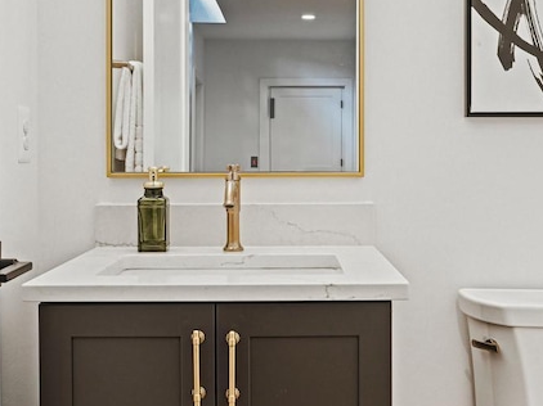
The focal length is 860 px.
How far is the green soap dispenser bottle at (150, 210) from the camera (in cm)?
196.1
